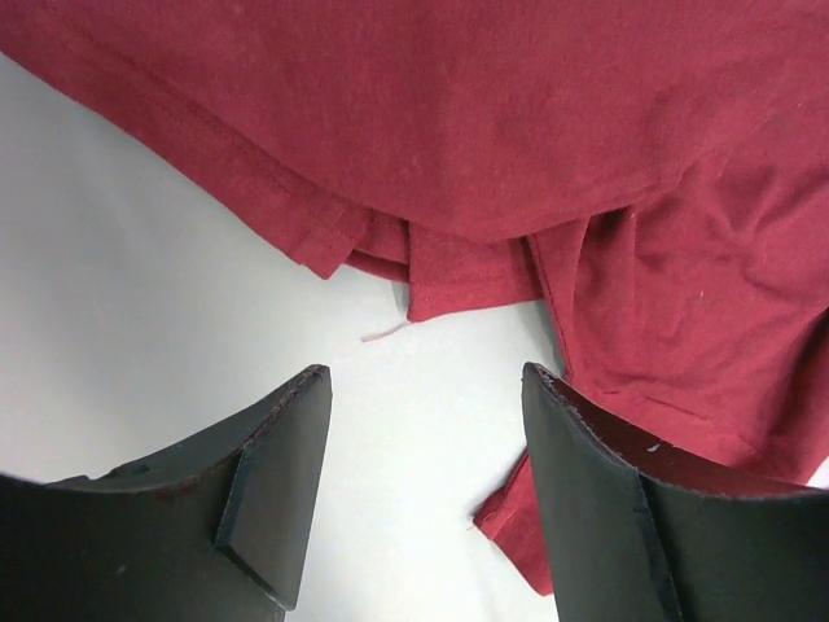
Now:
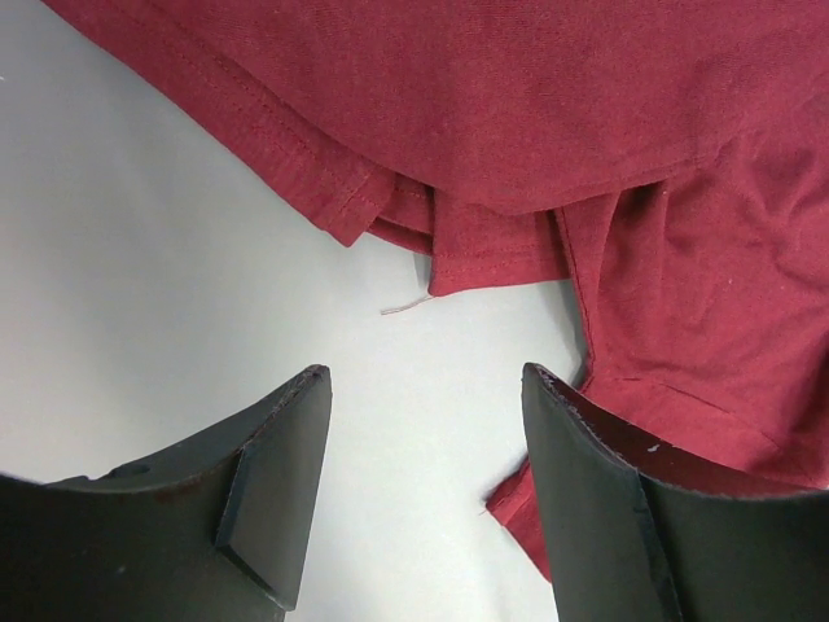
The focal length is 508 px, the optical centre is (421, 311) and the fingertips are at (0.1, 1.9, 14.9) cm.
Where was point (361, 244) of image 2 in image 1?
[339, 276]
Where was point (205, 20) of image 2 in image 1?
[176, 70]
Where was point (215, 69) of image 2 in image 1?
[188, 115]
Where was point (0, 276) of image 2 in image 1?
out of view
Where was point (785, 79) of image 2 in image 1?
[741, 106]
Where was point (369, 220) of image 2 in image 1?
[346, 253]
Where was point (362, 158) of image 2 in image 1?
[336, 196]
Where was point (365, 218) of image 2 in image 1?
[342, 251]
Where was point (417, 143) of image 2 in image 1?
[390, 179]
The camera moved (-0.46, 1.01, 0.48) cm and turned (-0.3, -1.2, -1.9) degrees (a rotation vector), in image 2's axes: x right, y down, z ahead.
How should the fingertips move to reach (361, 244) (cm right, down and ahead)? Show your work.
In image 1: (339, 276)
Lens distortion: small
Corrected for the turn = (339, 276) rotated by (0.3, 1.2, 1.9) degrees = (351, 271)
Disparity in y = 271 - 244 = 27 px
Pixels from centre = 271 - 311 = -40 px
Depth = (focal length · move down - pixels from centre · move ahead) / disparity = (508 · 1.01 - (-40) · 0.48) / 27 = (513.08 - (-19.2)) / 27 = 532.28 / 27 = 19.7 cm
Right of the camera = (x - centre x) · depth / focal length = (361 - 421) · 19.7 / 508 = -2.3 cm
Down from the camera = (y - centre y) · depth / focal length = (244 - 311) · 19.7 / 508 = -2.6 cm
From the fingertips = (right, down, depth) - fingertips = (-2.3, -2.6, 19.7) - (0.1, 1.9, 14.9) = (-2.4, -4.5, 4.8) cm
Is that point where the fingertips would close? no
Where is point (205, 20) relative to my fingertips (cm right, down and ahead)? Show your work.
In image 1: (176, 70)
Lens distortion: small
Corrected for the turn = (176, 70) rotated by (0.3, 1.2, 1.9) degrees = (196, 61)
Disparity in y = 61 - 20 = 41 px
Pixels from centre = 61 - 311 = -250 px
Depth = (focal length · move down - pixels from centre · move ahead) / disparity = (508 · 1.01 - (-250) · 0.48) / 41 = (513.08 - (-120)) / 41 = 633.08 / 41 = 15.4 cm
Right of the camera ≈ -6.6 cm
Down from the camera ≈ -9.0 cm
From the fingertips = (right, down, depth) - fingertips = (-6.6, -9.0, 15.4) - (0.1, 1.9, 14.9) = (-6.7, -10.9, 0.5) cm
Is that point where the fingertips would close? no
